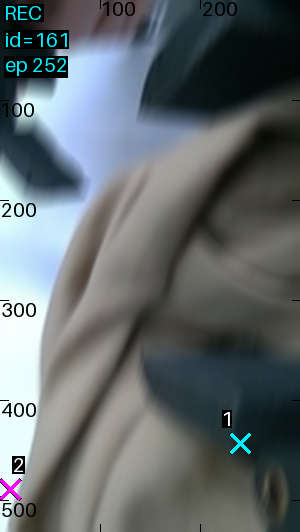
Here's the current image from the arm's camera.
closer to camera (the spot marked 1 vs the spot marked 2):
The spot marked 1
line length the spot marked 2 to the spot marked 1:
26.6 centimeters
